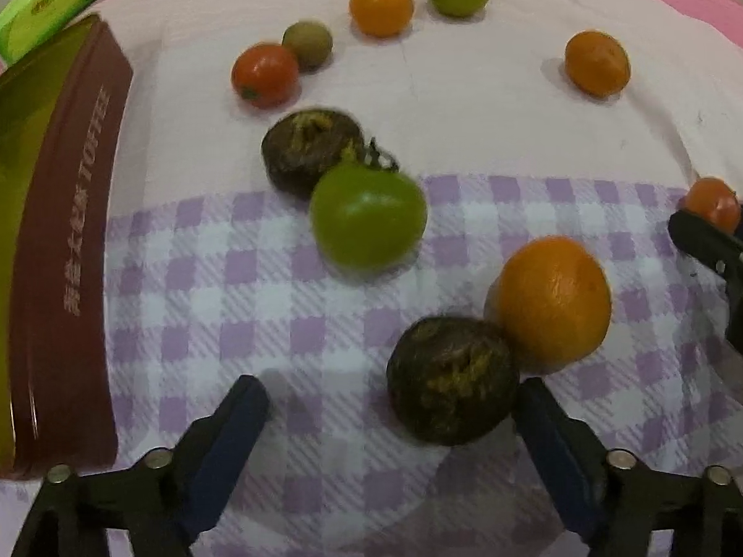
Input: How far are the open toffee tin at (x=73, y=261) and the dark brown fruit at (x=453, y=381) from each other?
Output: Roughly 5in
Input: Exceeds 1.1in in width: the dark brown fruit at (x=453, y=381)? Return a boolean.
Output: True
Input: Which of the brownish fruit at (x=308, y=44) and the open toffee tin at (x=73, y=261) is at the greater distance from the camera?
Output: The brownish fruit
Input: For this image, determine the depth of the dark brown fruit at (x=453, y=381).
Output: Roughly 4in
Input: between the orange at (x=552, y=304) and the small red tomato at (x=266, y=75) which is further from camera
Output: The small red tomato
